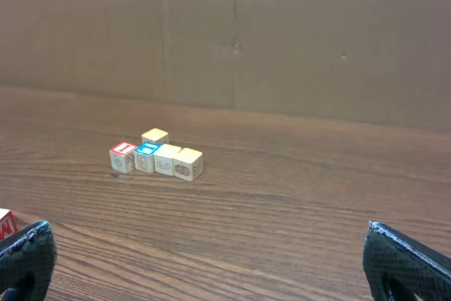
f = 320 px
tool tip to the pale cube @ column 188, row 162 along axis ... 287 mm
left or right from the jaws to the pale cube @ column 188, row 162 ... left
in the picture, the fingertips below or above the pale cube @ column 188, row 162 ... below
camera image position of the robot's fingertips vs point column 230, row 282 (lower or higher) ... higher
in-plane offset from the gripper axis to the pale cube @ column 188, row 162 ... 26 mm left, 151 mm down
